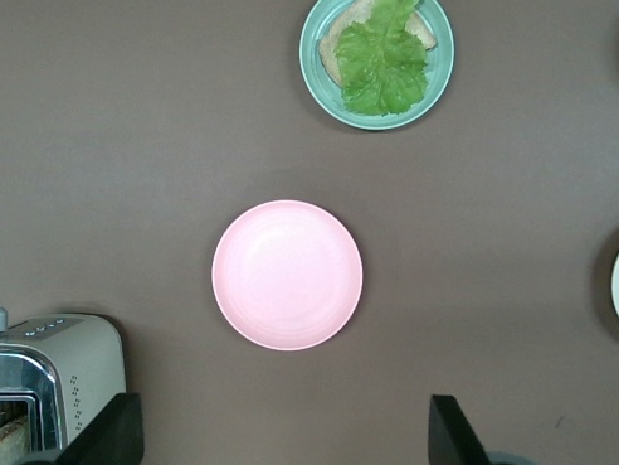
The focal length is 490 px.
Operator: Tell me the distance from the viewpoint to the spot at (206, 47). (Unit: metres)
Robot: It's 0.653 m away.
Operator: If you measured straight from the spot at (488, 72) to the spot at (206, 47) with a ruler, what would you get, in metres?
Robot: 0.376 m or so.
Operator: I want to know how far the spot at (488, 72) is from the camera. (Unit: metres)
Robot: 0.645 m.
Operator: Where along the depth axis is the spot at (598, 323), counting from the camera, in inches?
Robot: Approximately 25.8 in.
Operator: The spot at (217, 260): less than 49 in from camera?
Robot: yes
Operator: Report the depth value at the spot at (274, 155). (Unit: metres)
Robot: That's 0.659 m.
